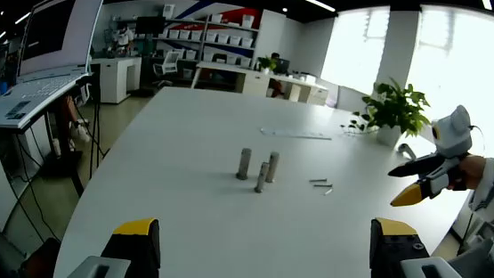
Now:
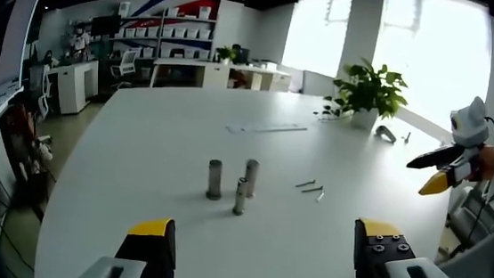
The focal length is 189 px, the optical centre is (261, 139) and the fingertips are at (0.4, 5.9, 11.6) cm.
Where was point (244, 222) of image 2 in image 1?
[263, 199]
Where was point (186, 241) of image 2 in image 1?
[211, 209]
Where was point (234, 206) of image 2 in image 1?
[256, 185]
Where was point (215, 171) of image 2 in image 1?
[246, 157]
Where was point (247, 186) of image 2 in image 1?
[268, 171]
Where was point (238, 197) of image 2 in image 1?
[260, 178]
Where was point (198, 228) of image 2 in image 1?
[223, 199]
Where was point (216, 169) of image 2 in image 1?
[247, 156]
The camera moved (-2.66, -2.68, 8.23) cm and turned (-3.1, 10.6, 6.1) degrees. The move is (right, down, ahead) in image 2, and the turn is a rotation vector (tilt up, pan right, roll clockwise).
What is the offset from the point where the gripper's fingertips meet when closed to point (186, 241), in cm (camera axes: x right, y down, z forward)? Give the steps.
Match in image 1: (211, 209)
Lens distortion: too large to triangulate
Depth: about 20.4 cm
Right of the camera: about -9.7 cm
Down from the camera: about 13.0 cm
Offset = (right, down, depth) - fingertips = (-9.7, 13.0, 20.4) - (0.4, 5.9, 11.6) = (-10.1, 7.1, 8.8) cm
Would the fingertips close on that exact spot? no
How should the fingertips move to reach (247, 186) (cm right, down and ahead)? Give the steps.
Match in image 1: (268, 171)
Lens distortion: too large to triangulate
Depth: about 30.0 cm
Right of the camera: about -2.3 cm
Down from the camera: about 7.6 cm
Offset = (right, down, depth) - fingertips = (-2.3, 7.6, 30.0) - (0.4, 5.9, 11.6) = (-2.7, 1.7, 18.4) cm
Would the fingertips close on that exact spot? no
